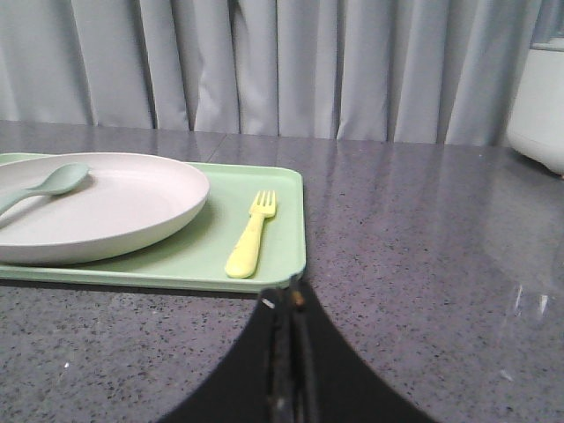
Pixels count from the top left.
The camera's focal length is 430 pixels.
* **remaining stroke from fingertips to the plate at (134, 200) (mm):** 325
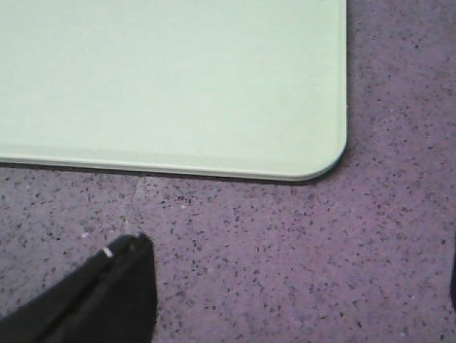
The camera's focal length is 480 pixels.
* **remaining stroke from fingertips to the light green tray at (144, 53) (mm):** 271
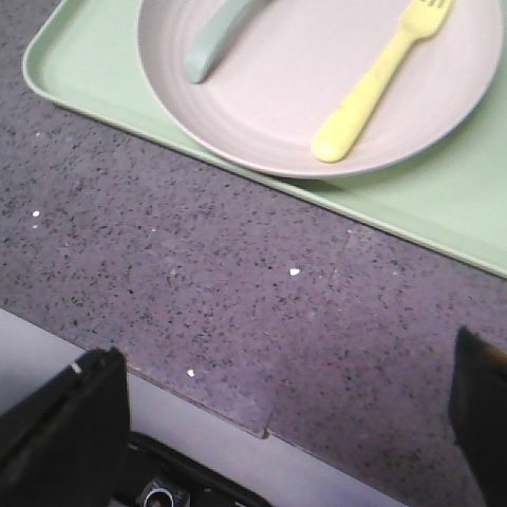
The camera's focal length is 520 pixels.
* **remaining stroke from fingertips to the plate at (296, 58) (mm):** 274
